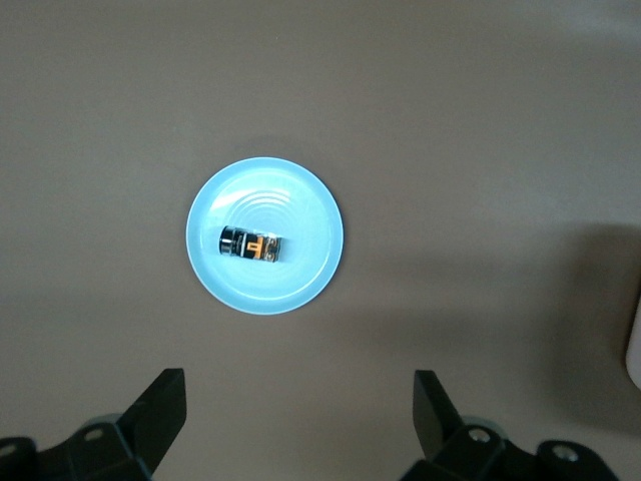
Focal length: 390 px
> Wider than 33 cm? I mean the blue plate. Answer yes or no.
no
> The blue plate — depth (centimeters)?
46.7 cm
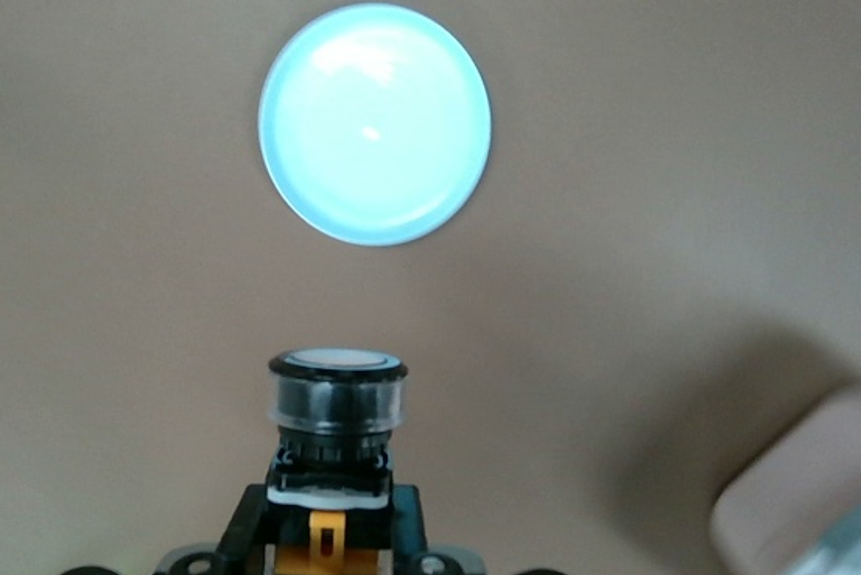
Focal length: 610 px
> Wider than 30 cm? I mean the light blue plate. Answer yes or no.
no
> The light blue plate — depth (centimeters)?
49.4 cm
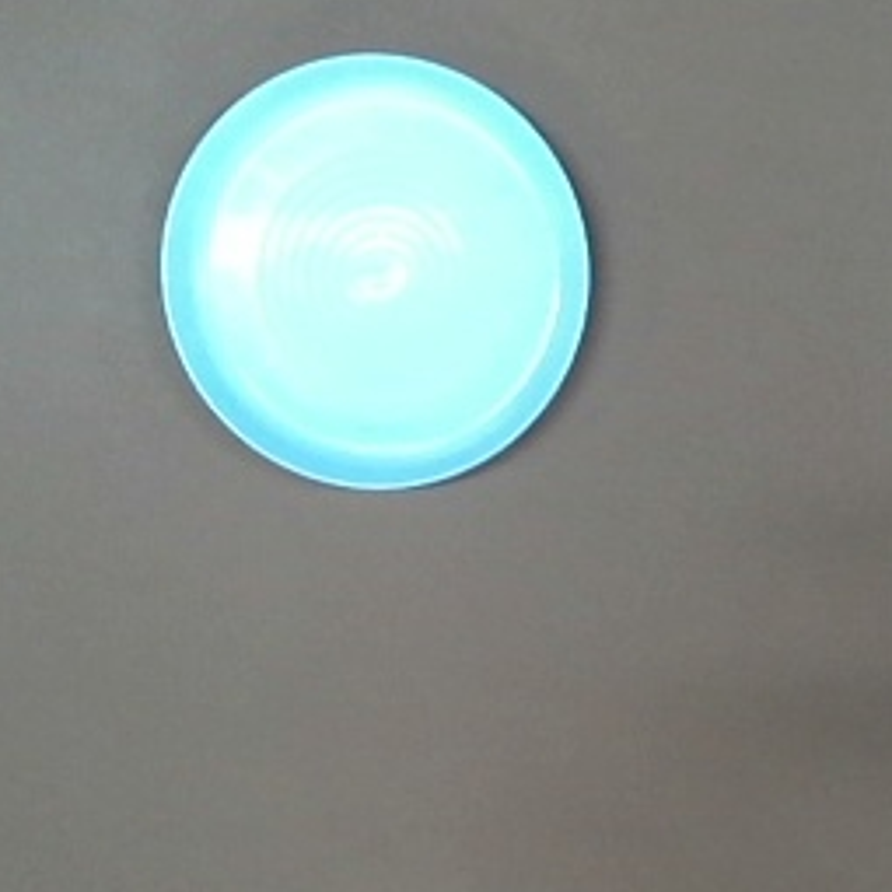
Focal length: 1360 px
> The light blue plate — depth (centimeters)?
59.9 cm
